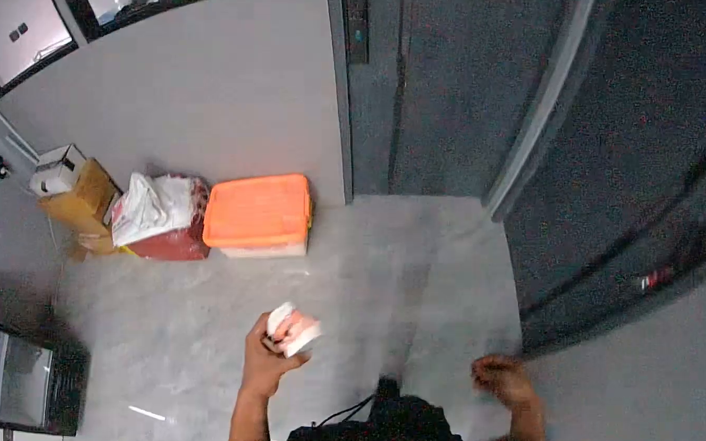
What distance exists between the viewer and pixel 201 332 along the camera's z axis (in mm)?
1481

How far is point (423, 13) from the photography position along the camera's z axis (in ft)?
2.962

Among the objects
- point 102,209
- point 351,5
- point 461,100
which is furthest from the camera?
point 102,209

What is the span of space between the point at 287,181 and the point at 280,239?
0.895 ft

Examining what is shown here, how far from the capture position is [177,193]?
1.373 meters

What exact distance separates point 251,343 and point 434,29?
109.7 centimetres

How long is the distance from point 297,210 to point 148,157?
2.678 ft

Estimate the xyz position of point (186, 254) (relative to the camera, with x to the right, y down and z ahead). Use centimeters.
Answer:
(-80.5, 15.9, 140.9)

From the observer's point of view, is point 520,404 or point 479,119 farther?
point 479,119

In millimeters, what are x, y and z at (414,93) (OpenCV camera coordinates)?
(252, -507, 1195)

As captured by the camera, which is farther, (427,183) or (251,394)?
(427,183)

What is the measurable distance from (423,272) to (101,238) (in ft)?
5.713

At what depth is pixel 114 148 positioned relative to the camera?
124.4 cm

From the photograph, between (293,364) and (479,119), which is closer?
(293,364)

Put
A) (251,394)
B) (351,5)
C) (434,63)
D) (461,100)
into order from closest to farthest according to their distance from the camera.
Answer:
(251,394) → (351,5) → (434,63) → (461,100)

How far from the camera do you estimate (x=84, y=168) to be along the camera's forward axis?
120.5cm

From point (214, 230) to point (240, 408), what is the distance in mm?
1188

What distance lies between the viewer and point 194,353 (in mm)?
1500

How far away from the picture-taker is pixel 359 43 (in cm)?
97.9

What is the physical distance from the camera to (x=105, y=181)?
4.310ft

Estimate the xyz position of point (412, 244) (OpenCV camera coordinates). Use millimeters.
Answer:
(299, 117, 1600)

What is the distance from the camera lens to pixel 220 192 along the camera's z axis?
145.9 centimetres

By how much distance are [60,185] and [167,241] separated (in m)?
0.732
